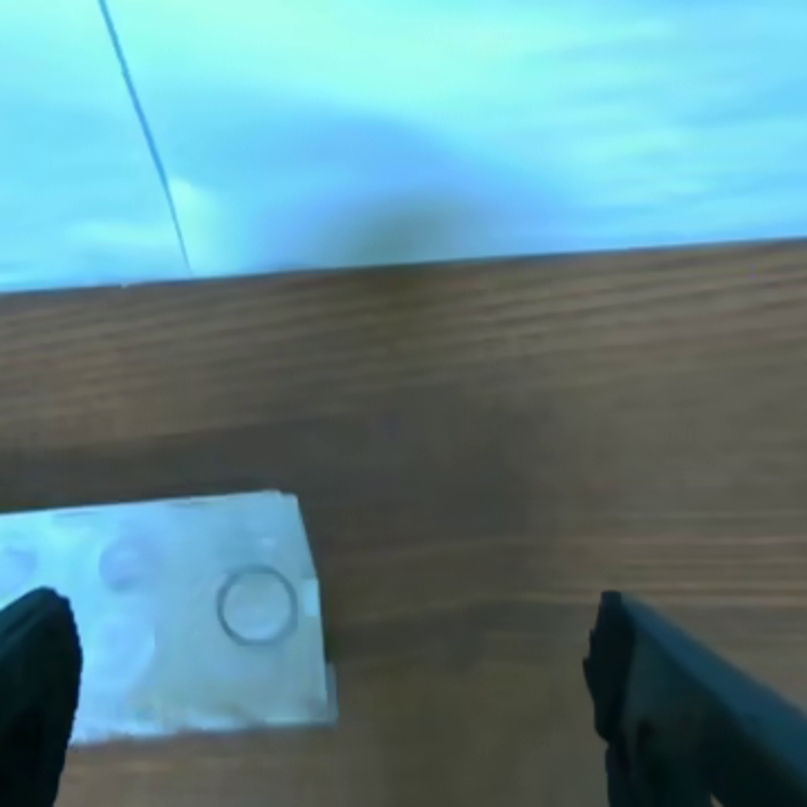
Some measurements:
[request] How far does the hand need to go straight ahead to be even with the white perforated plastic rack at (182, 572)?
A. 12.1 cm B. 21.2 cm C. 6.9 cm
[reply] C
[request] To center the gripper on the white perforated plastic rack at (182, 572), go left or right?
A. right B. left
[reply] B
